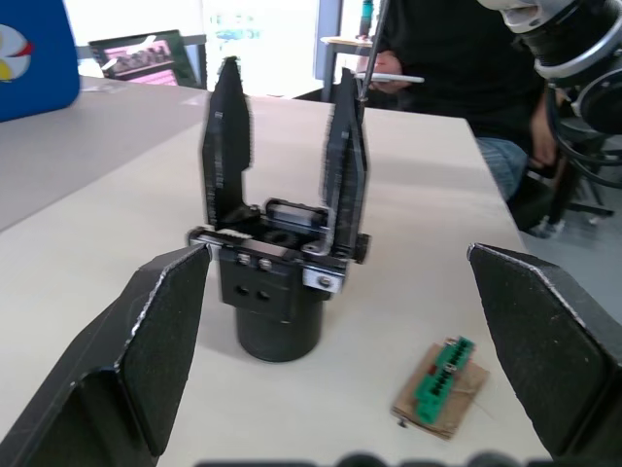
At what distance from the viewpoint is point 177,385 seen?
79 mm

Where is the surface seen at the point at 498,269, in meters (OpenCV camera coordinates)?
(0.043, 0.009, 0.087)

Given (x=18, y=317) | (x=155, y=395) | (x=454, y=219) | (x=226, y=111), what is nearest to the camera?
(x=155, y=395)

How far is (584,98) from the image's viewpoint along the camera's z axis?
0.970 ft

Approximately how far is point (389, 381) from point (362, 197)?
9.5 cm

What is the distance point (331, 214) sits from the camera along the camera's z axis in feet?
0.516

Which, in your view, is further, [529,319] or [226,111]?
[226,111]

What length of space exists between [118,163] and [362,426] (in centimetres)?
36.5

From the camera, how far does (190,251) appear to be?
0.295 feet

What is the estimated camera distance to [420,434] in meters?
0.163

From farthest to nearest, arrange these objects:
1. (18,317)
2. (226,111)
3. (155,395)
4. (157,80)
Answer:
(157,80)
(18,317)
(226,111)
(155,395)

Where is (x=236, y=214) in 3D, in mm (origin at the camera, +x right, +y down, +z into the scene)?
(-36, -7, 189)

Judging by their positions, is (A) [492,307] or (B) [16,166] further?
(B) [16,166]

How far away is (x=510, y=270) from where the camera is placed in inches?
3.22

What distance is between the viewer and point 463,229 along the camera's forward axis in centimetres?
32.2

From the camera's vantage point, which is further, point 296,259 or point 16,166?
point 16,166

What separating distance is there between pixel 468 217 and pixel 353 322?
0.181 meters

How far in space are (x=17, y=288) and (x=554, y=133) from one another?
430 millimetres

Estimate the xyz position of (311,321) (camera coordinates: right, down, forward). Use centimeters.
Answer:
(0.1, 4.6, 18.9)

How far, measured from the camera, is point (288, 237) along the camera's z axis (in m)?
0.186

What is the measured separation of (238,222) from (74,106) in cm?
54.6

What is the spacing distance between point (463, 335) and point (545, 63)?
0.226m

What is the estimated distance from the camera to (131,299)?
2.77 inches
